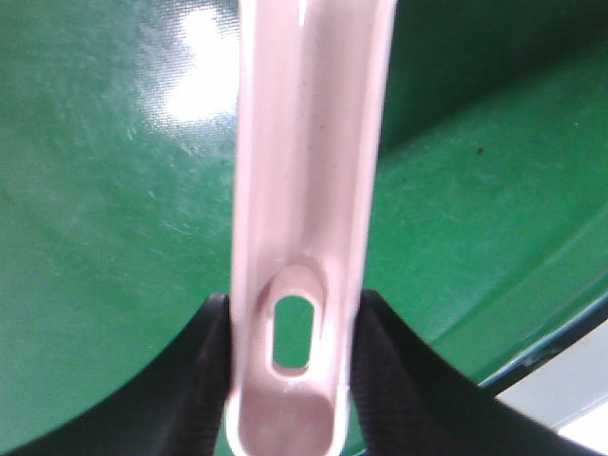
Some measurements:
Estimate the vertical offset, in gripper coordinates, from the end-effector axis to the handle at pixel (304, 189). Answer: up: 3.3 cm
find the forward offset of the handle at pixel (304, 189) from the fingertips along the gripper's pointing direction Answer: 1.1 cm
